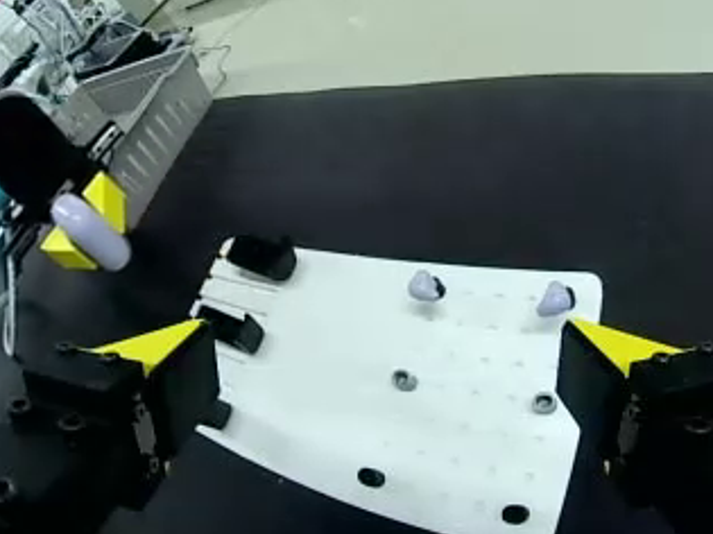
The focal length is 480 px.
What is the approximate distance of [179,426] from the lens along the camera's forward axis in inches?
3.82

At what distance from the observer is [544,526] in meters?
0.200

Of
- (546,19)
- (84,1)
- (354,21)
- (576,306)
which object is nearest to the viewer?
(576,306)

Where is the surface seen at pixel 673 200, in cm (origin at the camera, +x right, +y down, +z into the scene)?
(19.3, -3.2, 24.6)

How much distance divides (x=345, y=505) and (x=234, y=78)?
2470 millimetres

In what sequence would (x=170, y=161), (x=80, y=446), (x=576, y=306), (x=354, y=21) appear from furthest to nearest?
1. (x=354, y=21)
2. (x=170, y=161)
3. (x=576, y=306)
4. (x=80, y=446)

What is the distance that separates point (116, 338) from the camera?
1.352 ft

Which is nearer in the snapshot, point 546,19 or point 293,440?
point 293,440

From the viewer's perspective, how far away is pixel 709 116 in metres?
0.255

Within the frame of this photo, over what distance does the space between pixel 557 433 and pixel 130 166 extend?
18.69 inches

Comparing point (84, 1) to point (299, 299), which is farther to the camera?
point (84, 1)

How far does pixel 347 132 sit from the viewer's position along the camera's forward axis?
0.420m

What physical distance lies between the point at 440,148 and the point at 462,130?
0.94 inches

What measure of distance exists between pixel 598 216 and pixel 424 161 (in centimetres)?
14.3

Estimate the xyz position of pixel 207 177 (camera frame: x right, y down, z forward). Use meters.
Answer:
(-0.158, -0.089, 0.482)

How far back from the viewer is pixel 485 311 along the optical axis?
0.273 m

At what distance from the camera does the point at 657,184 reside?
25.6cm

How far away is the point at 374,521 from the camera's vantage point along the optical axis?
0.792ft

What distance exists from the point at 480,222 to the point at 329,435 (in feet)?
0.548

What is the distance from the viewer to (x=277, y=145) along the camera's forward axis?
45.7cm

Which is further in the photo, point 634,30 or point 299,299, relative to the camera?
point 634,30

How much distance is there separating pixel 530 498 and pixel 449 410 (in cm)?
6.8

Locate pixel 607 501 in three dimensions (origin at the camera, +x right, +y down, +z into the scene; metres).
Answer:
(0.116, 0.123, 0.192)
